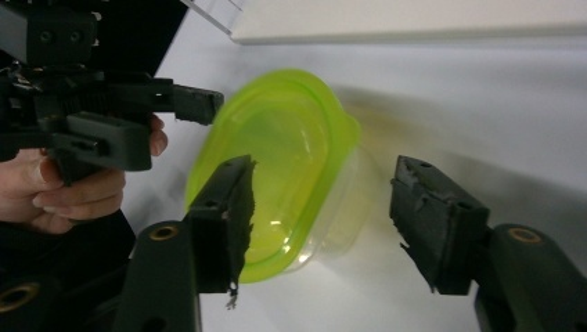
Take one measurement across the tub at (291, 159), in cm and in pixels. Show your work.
Actual size ≈ 10.7 cm
Opposite edges: (225, 103), (336, 252)
Size in pixels = √((336 − 225)² + (252 − 103)²) = 186 px
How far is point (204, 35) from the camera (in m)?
0.409
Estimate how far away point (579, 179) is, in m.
0.112
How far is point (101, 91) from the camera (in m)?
0.210
